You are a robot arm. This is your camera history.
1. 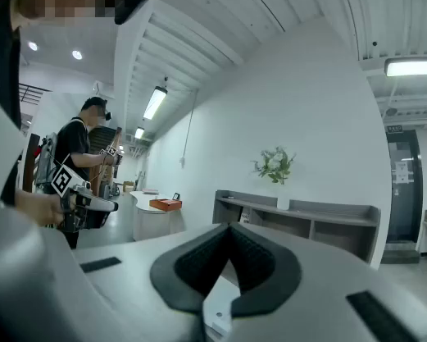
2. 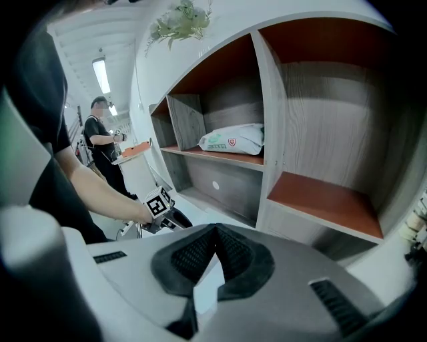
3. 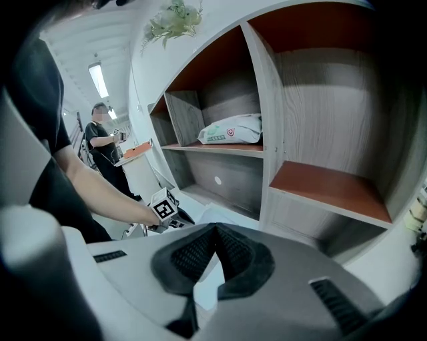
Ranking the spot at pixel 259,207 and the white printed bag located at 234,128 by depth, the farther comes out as the spot at pixel 259,207.
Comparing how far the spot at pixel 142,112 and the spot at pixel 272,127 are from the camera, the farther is the spot at pixel 142,112.
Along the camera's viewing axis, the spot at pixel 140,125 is 155.1 centimetres out.
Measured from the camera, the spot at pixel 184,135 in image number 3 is 35.9 centimetres away.
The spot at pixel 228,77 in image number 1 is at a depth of 125.2 centimetres.
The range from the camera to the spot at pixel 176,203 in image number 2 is 62.6 centimetres.
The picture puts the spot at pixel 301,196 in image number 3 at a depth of 13.0 centimetres.
